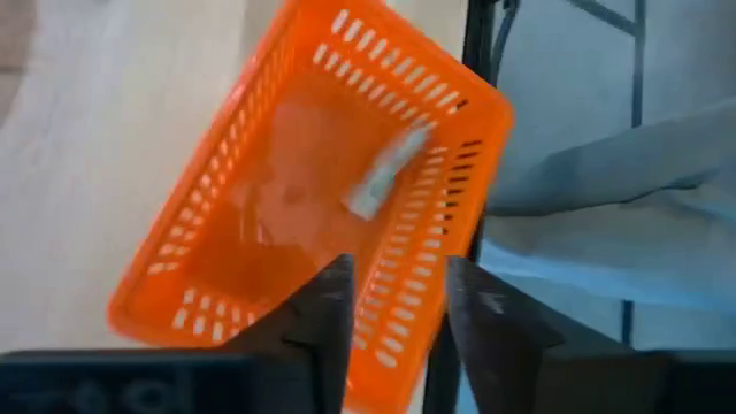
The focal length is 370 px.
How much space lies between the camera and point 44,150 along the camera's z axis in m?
0.153

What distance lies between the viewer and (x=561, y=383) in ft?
0.178

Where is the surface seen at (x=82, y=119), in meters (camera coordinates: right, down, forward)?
(-0.124, -0.039, 0.159)

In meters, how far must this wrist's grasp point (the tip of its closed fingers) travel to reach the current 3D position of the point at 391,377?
0.070

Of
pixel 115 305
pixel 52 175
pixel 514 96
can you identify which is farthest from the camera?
pixel 514 96

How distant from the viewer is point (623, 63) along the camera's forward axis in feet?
5.288

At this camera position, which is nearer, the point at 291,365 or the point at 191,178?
the point at 291,365

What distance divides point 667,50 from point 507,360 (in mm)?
2311

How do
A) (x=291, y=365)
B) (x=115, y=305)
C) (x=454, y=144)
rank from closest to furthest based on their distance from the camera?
(x=291, y=365)
(x=115, y=305)
(x=454, y=144)

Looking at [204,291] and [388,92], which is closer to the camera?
[204,291]

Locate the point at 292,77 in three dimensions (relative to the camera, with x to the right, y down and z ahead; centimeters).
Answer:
(-4.0, -6.9, 19.3)

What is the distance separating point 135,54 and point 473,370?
0.189m

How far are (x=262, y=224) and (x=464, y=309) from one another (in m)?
0.121

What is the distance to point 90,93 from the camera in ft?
0.526

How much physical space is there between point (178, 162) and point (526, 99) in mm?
1419

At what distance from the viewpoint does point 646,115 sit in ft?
5.429

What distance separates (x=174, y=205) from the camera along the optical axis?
0.120m

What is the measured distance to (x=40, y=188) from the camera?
152 mm

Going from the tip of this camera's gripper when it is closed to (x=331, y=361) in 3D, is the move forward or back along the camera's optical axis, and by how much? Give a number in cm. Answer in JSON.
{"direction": "back", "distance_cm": 3.6}

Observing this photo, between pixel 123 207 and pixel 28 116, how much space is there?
5.0 centimetres

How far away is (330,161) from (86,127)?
0.359 ft

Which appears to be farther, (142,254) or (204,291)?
(204,291)

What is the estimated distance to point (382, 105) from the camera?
204 millimetres

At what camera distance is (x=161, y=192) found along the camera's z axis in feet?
0.557

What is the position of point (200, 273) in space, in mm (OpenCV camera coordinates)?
(-78, 29, 171)

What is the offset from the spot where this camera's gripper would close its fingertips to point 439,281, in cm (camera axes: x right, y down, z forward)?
(2.0, 1.2, 5.4)

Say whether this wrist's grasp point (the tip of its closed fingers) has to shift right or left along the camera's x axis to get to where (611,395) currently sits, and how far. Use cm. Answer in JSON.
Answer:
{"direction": "right", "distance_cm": 1.9}
